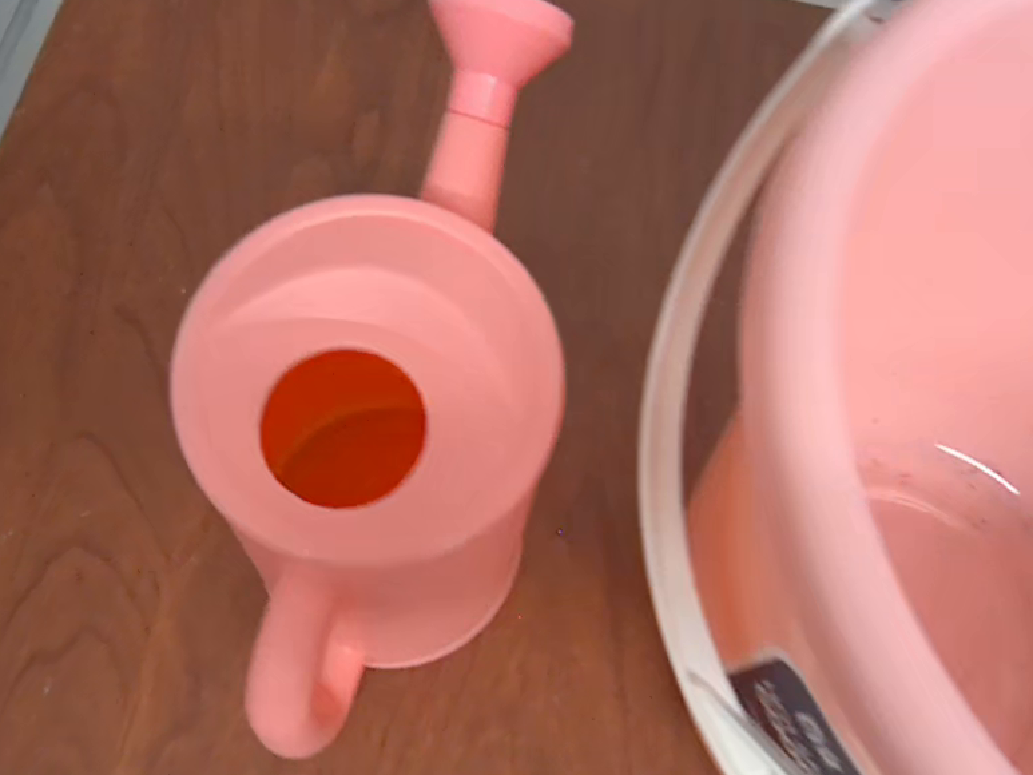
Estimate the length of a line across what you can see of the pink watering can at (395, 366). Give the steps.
True span ≈ 9.8 cm
Edges: (173, 362), (563, 370)
Span in the image = √((563 - 173)² + (370 - 362)²) = 390 px
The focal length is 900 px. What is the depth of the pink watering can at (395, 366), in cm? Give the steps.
Depth = focal length · true span / span in the image = 900 · 9.8 / 390 = 22.6 cm
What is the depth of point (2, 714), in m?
0.307
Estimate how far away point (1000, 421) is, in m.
0.310
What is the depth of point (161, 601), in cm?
32.1
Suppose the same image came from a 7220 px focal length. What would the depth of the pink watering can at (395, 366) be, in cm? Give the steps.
Depth = focal length · true span / span in the image = 7220 · 9.8 / 390 = 181.4 cm
